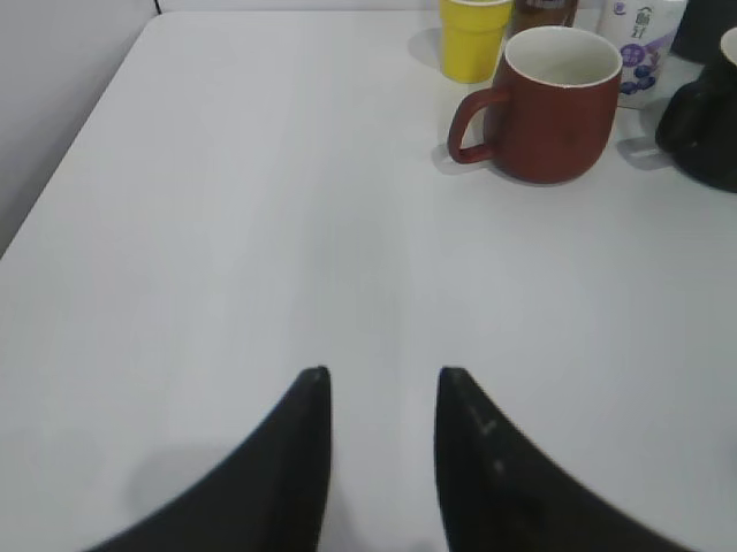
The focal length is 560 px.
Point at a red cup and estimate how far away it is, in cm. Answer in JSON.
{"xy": [548, 121], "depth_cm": 37.5}
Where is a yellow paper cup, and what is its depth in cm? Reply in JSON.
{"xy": [475, 25], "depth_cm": 46.5}
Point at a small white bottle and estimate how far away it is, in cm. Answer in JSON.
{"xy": [640, 28], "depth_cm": 42.8}
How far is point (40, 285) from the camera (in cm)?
36.8
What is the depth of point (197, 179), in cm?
43.3
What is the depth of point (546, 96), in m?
0.365
